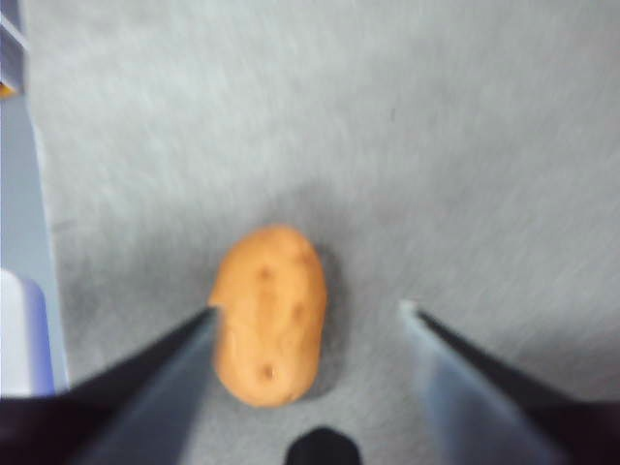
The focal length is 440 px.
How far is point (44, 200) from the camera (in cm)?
31.1
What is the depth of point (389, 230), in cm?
26.7
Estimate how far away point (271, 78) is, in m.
0.320
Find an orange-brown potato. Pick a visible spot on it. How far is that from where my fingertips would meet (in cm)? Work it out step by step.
Where the fingertips would meet: pixel (317, 315), depth ≈ 13.4 cm
Orange-brown potato: pixel (269, 315), depth ≈ 20.8 cm
Forward = object depth - fingertip depth = 20.8 - 13.4 = 7.4 cm
Right of the fingertips ≈ -2.3 cm
Down from the fingertips ≈ 1.4 cm
Straight-line distance = √(forward² + right² + down²) = √(7.4² + (-2.3)² + 1.4²) = 7.9 cm
